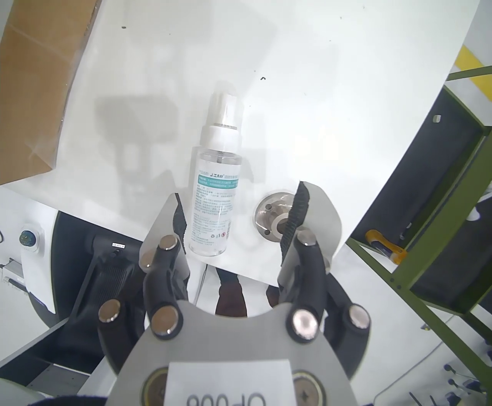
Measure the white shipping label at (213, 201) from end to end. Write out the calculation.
Actual span ≈ 8.1 cm
Edges: (206, 248), (219, 163)
Span in the image = √((219 − 206)² + (248 − 163)²) = 86 px
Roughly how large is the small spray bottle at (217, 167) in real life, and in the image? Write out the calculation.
Actual span ≈ 14.9 cm
Edges: (203, 255), (230, 94)
Span in the image = √((230 − 203)² + (255 − 94)²) = 163 px
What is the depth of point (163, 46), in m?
0.150
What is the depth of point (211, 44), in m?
0.150
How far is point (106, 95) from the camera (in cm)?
16.2
